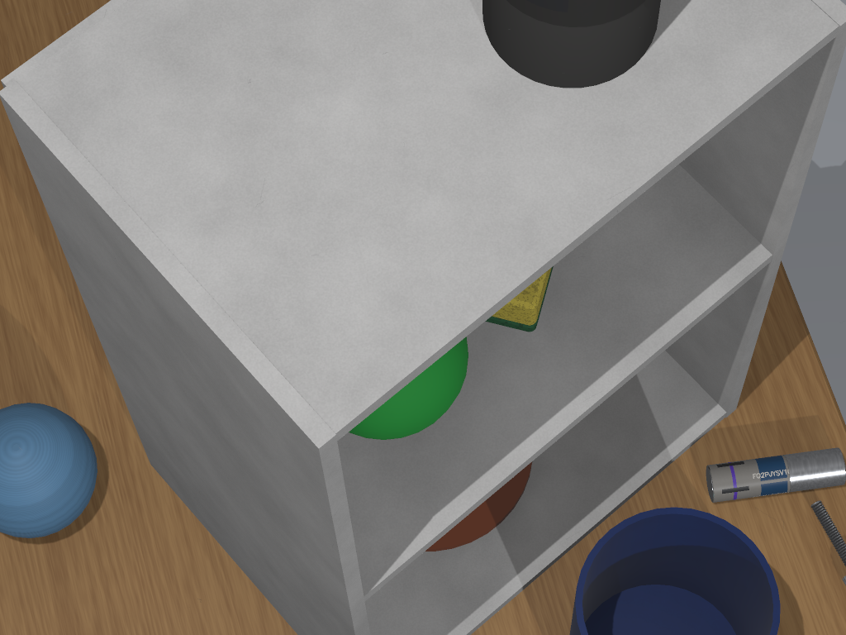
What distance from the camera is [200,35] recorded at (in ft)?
2.47

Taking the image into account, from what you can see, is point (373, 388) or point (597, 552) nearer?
point (373, 388)

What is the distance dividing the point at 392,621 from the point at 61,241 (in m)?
0.29

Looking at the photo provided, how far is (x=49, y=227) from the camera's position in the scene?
1145 mm

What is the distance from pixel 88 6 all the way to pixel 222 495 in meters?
0.36

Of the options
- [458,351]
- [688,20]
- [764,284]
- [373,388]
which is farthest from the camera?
[764,284]

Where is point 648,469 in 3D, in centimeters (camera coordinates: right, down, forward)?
(11.0, 7.4, 107.8)

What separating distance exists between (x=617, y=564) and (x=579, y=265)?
16.2cm

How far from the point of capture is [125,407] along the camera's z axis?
110.5cm

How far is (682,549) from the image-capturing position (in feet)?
3.29

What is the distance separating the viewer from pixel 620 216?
0.93 meters

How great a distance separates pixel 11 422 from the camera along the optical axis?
1.04 meters

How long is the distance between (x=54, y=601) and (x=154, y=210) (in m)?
0.39

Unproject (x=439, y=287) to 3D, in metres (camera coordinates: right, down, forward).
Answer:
(0.005, -0.010, 0.714)

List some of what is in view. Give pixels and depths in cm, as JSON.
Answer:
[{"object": "battery", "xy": [776, 475], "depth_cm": 106.4}]

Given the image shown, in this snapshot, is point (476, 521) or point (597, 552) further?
point (476, 521)

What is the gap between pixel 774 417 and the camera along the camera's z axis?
109.5cm

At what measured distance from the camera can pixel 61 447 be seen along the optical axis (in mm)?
1036
